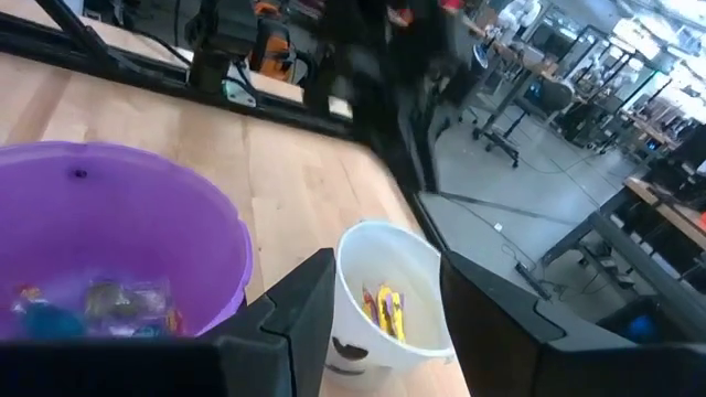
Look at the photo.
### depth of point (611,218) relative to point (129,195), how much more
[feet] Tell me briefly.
About 6.4 feet.

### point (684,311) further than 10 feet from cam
No.

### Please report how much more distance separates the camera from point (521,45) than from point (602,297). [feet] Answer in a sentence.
My estimate is 2.7 feet.

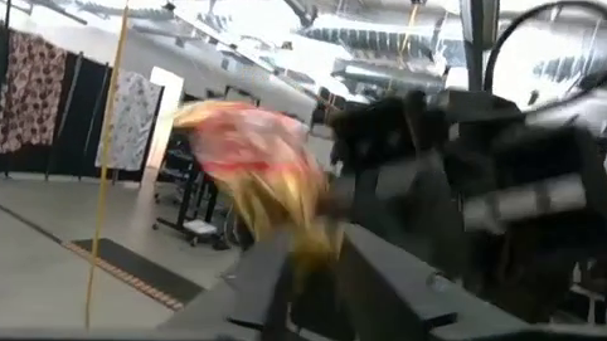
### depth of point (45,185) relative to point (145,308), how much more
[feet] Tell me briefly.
About 7.1 feet.

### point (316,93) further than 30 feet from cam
No.

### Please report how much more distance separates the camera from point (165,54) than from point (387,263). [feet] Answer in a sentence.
My estimate is 17.6 feet.

